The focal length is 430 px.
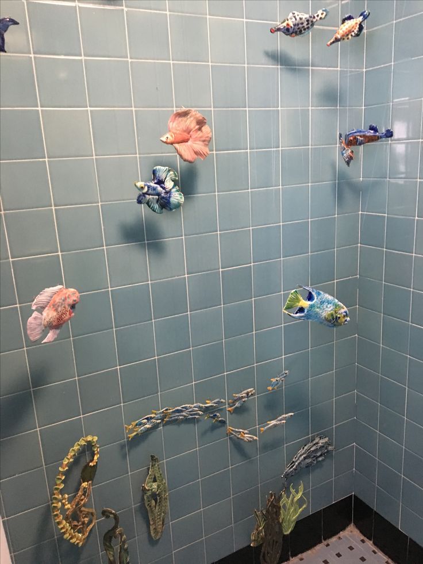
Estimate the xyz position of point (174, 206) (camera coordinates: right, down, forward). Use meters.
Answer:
(-0.11, -0.23, 1.29)

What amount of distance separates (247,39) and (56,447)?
1.43 meters

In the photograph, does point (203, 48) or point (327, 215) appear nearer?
point (203, 48)

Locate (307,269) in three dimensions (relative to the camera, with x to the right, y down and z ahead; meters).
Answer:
(0.37, -0.05, 1.66)

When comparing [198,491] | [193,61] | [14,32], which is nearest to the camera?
[14,32]

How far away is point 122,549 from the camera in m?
1.40

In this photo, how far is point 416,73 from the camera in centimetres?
143

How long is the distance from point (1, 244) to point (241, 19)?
3.31 feet

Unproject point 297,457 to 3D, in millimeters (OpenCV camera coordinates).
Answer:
(360, 735, 1786)

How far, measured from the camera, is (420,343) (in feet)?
5.18

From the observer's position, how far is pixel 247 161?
1.46 m

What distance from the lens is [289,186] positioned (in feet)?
5.10

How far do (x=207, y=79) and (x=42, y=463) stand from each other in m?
1.30

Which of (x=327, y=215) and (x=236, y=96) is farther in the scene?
(x=327, y=215)

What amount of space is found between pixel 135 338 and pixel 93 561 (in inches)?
31.0

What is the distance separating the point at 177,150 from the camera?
4.12ft

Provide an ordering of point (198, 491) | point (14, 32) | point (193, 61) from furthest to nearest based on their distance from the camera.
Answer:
point (198, 491) > point (193, 61) > point (14, 32)

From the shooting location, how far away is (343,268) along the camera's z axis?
1.75 meters

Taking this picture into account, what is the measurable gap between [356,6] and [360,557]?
7.21 feet

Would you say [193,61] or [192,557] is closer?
[193,61]

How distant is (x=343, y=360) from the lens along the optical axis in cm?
184

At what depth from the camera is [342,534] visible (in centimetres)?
197

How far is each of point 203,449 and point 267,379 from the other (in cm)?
36
